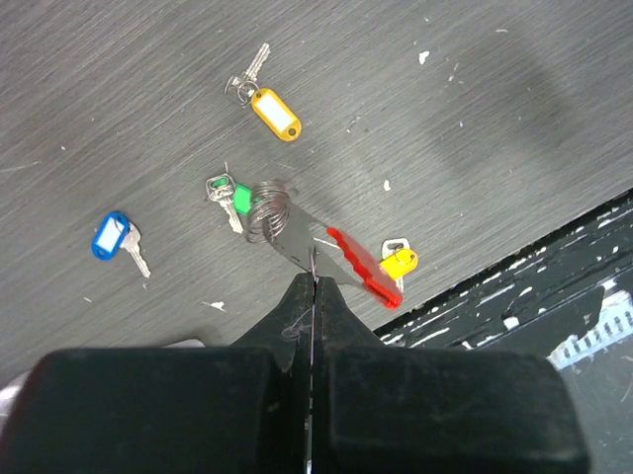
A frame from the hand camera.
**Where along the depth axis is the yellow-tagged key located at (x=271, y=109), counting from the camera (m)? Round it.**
Close to 0.31 metres.

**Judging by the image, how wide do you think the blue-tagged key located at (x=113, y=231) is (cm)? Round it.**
2 centimetres

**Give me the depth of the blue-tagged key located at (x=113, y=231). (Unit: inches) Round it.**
Estimated at 13 inches.

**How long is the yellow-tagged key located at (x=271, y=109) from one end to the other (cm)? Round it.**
close to 5 centimetres

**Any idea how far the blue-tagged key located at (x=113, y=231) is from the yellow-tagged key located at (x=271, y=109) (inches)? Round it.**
About 7 inches, straight-line.

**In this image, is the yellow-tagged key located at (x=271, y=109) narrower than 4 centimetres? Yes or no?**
yes

